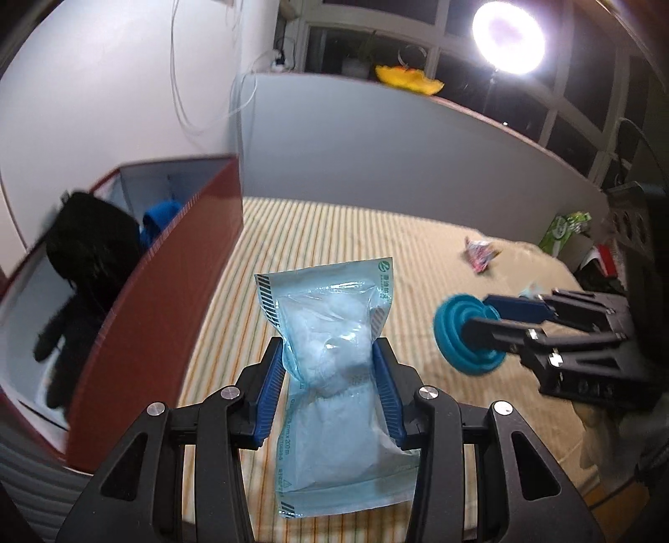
is there a grey partition here

yes

Does the gap between the lens and the surface at (x=329, y=176) exceed 1 m?

no

Give the pixel coordinates of the dark red box.

(x=167, y=301)

